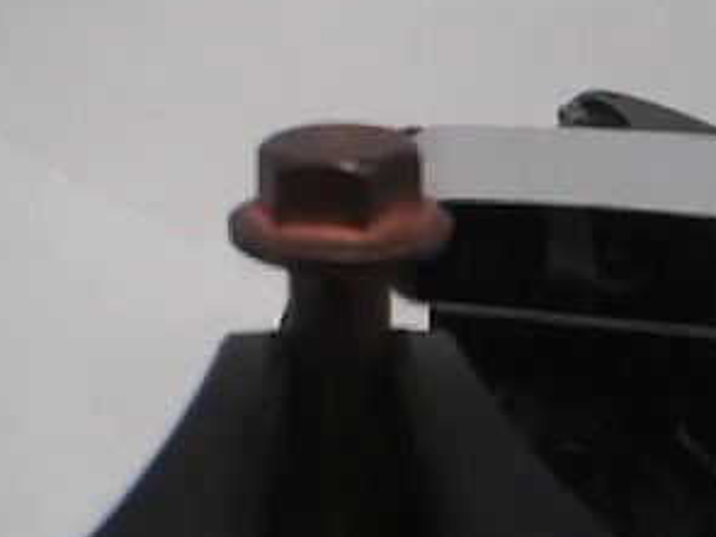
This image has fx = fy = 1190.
From where the picture was taken, the surface at column 530, row 185 is about 183 millimeters away.
In camera coordinates, the surface at column 425, row 219 has a depth of 102 millimeters.
Measured from the camera, the surface at column 547, row 397 is 225 millimeters away.
The surface at column 319, row 414 and the surface at column 496, row 171 sit about 88 millimeters from each other.
